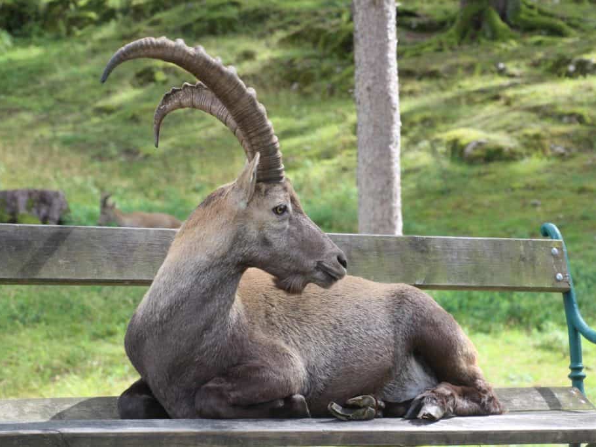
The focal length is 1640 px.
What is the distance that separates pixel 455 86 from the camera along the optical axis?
123ft

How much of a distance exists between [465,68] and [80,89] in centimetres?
918

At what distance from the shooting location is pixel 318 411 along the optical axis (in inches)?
294

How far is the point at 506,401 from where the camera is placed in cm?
892

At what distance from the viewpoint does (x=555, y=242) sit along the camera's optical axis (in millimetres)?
9904

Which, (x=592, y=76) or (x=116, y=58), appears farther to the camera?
(x=592, y=76)

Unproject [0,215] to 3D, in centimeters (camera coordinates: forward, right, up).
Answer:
(2096, -379, 10)

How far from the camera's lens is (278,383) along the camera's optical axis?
6.78 m

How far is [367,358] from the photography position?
7.64 m

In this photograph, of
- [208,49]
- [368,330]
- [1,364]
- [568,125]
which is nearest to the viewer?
[368,330]

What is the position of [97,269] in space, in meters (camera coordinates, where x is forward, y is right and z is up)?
(8.53, -1.04, -0.24)

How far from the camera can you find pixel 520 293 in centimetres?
1964

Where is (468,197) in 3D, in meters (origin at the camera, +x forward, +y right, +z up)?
(28.70, 2.98, 0.46)

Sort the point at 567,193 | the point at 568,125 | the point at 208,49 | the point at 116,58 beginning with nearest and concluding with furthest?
the point at 116,58 < the point at 567,193 < the point at 568,125 < the point at 208,49

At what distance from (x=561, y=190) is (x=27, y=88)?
1581 cm

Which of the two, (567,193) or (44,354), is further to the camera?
(567,193)

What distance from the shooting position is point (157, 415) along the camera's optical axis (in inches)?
284

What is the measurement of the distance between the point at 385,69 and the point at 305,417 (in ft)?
24.4

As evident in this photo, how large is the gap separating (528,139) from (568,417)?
25.0 m

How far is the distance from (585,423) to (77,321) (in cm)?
1051

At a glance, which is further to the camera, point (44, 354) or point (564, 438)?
point (44, 354)

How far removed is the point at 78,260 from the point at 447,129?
25.6m

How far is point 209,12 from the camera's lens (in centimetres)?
4575
